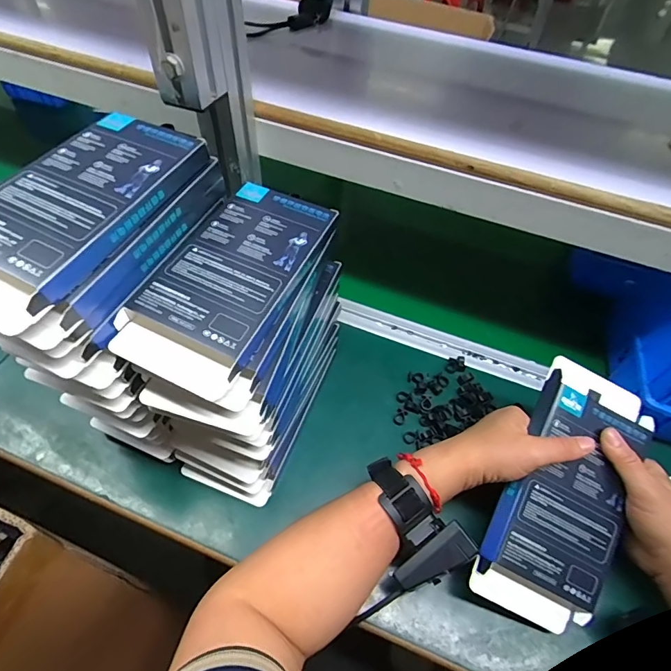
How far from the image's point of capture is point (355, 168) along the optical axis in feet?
1.42

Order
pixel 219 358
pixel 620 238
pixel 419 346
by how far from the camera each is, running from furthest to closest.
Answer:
1. pixel 419 346
2. pixel 620 238
3. pixel 219 358

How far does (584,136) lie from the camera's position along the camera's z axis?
0.49m

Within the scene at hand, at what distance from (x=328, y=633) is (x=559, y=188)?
1.364 feet

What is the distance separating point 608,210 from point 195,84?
1.195ft

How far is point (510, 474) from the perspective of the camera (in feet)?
1.14

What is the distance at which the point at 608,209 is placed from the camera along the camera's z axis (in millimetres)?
369

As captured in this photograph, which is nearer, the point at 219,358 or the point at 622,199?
the point at 219,358

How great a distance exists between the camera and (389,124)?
1.783 ft

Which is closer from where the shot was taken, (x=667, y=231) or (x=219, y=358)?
(x=219, y=358)

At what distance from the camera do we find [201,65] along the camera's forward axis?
33.7 centimetres

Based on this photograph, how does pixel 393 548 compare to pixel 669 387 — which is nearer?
pixel 393 548

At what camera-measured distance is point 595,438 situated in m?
0.37

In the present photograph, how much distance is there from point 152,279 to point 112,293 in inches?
1.26

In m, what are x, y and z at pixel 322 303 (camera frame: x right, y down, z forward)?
(-0.013, -0.032, 0.427)

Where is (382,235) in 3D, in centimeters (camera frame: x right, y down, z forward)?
(8.8, -18.9, 79.6)

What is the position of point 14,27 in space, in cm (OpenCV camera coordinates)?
(-52.2, -50.1, 69.4)

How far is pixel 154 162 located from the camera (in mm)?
315

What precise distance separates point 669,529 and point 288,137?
48.9cm

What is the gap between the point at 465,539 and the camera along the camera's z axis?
34.1 cm

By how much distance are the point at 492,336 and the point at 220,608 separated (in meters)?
0.44

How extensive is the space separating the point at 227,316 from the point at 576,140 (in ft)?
1.53

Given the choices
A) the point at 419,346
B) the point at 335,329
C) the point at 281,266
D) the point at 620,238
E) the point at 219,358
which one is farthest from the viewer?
the point at 419,346
